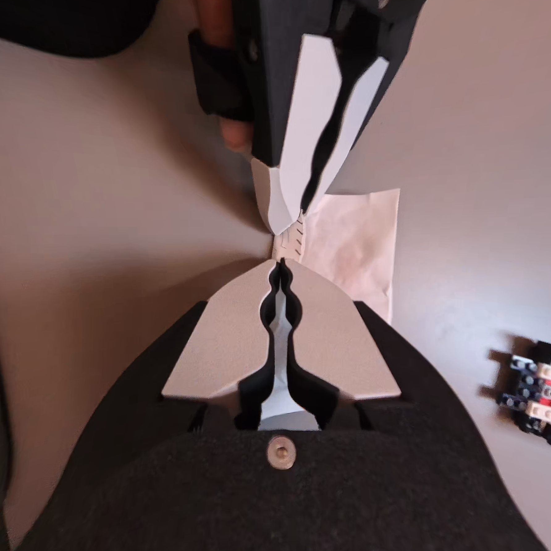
- Give me the range from the camera to the spot at pixel (8, 379). Reply in plain English.
- The spot at pixel (8, 379) has a depth from the camera of 6.4 in.
- what's the real distance the spot at pixel (197, 204) to the spot at pixel (331, 355)
Reply in plain English.
- Taking depth into account, the spot at pixel (197, 204) and the spot at pixel (331, 355) are 5.1 in apart.
- Can you tell if the spot at pixel (524, 492) is more than 3.4 in away from the camera?
- Yes
- Is the spot at pixel (512, 270) at a shallower depth than the spot at pixel (331, 355)?
- No
